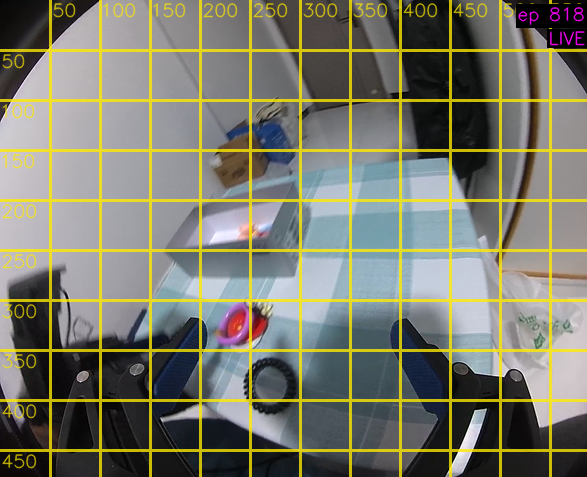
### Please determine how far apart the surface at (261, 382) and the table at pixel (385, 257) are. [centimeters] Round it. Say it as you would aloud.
Seventeen centimetres.

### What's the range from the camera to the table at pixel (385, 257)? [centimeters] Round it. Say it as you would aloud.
Twenty-two centimetres.

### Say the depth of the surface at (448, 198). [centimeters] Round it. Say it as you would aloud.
Twenty-three centimetres.

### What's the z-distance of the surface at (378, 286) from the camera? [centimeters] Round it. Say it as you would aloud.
Twenty centimetres.

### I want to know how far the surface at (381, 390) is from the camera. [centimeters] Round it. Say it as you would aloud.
Fourteen centimetres.

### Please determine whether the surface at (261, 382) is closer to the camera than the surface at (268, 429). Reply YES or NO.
NO.

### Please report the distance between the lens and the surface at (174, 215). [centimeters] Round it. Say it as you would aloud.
One hundred four centimetres.

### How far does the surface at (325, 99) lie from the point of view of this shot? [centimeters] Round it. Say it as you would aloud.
Two hundred ten centimetres.

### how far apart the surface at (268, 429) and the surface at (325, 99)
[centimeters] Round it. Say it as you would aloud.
Two hundred seventy-four centimetres.

